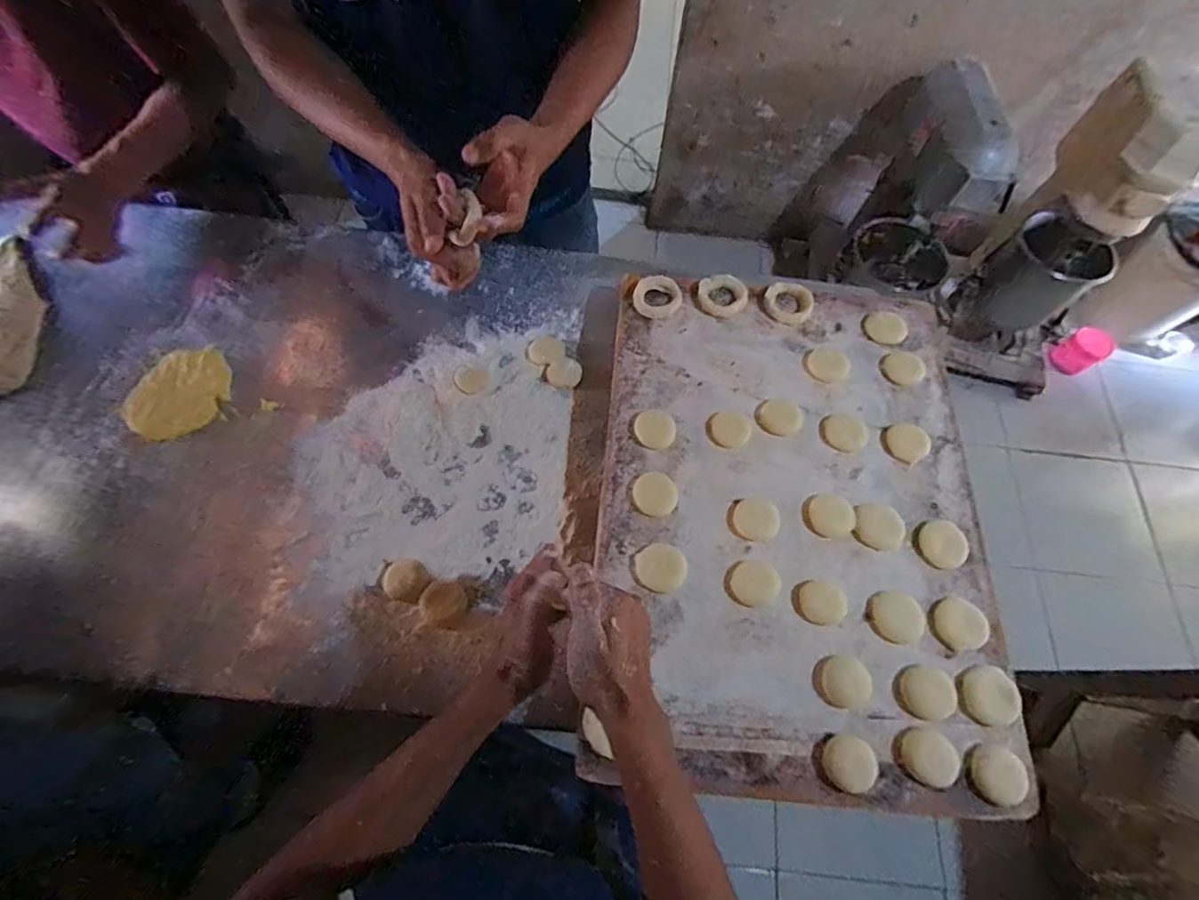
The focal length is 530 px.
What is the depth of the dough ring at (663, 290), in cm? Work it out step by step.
Opposite edges: (631, 297), (682, 297)
Physical size ~ 6.7 cm
Apparent size = 682 - 631 = 51 px
Distance from the camera = focal length * physical size / apparent size = 530 * 6.7 / 51 = 69.6 cm
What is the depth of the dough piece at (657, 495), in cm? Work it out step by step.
Opposite edges: (630, 495), (678, 495)
Physical size ~ 5.2 cm
Apparent size = 678 - 630 = 48 px
Distance from the camera = focal length * physical size / apparent size = 530 * 5.2 / 48 = 57.4 cm
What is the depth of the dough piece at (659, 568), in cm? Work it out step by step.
Opposite edges: (631, 568), (688, 568)
Physical size ~ 5.8 cm
Apparent size = 688 - 631 = 57 px
Distance from the camera = focal length * physical size / apparent size = 530 * 5.8 / 57 = 53.9 cm
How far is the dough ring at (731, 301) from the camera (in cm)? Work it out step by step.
Opposite edges: (695, 295), (748, 295)
Physical size ~ 7.0 cm
Apparent size = 748 - 695 = 53 px
Distance from the camera = focal length * physical size / apparent size = 530 * 7.0 / 53 = 70.0 cm
